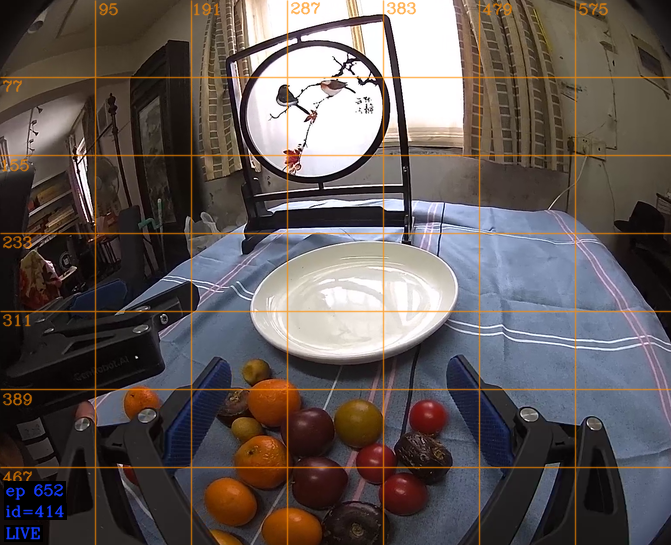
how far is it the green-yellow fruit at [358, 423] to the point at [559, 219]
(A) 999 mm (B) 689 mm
(B)
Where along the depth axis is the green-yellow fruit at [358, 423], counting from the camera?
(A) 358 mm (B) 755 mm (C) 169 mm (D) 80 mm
(C)
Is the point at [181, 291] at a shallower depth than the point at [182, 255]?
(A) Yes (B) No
(A)
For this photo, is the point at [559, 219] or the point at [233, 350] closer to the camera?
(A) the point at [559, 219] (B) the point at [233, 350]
(B)
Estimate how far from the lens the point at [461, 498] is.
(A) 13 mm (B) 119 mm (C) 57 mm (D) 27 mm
(B)
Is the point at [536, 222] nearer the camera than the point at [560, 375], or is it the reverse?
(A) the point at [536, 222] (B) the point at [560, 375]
(B)
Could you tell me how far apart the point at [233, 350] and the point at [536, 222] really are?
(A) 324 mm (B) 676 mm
(B)
